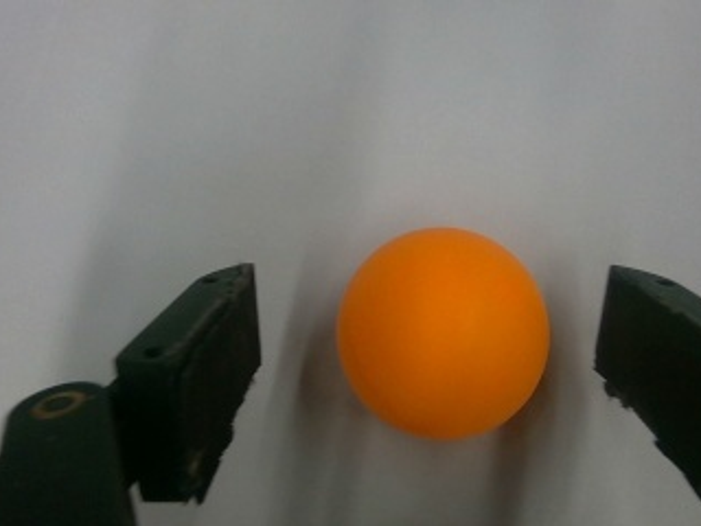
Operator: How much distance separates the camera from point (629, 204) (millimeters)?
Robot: approx. 113 millimeters
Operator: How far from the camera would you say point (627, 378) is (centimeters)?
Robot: approx. 7.9 centimeters
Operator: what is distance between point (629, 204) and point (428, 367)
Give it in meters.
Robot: approx. 0.074 meters
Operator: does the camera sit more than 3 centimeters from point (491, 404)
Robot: yes
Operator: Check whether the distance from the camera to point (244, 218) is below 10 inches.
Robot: yes
